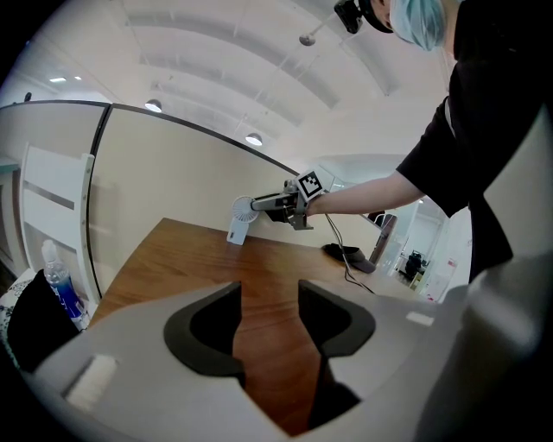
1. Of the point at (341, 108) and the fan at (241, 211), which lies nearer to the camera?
fan at (241, 211)
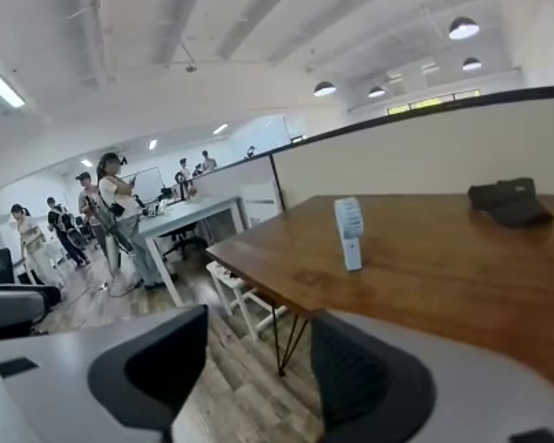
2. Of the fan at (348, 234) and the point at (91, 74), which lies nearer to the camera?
fan at (348, 234)
